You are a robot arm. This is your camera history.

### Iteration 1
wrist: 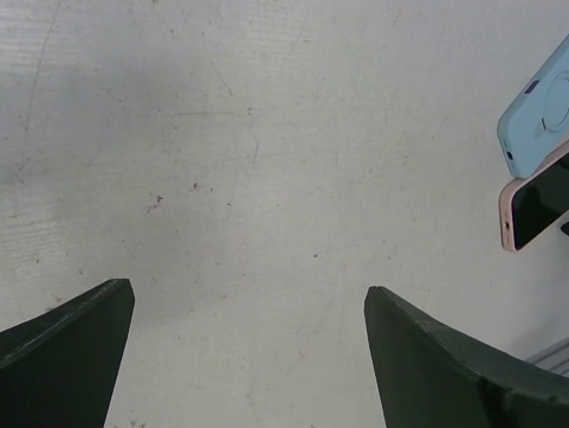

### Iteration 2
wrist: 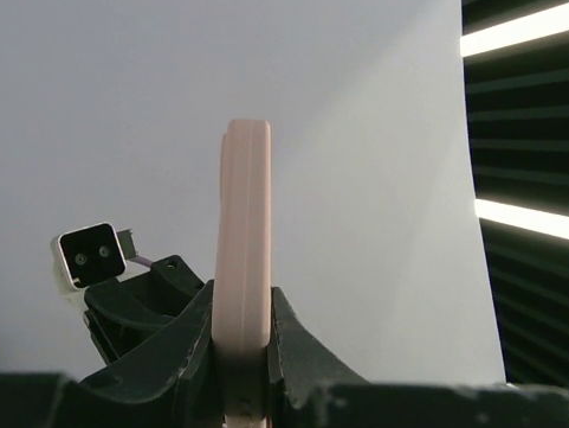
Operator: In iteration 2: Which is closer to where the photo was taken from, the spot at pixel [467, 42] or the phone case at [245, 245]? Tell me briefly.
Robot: I'd say the phone case at [245, 245].
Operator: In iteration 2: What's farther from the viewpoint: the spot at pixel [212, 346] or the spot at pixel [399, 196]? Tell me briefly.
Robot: The spot at pixel [399, 196].
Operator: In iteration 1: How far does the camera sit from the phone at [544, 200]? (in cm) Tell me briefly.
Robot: Roughly 49 cm from the viewpoint.
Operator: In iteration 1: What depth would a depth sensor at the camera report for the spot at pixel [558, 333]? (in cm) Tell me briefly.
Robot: About 63 cm.
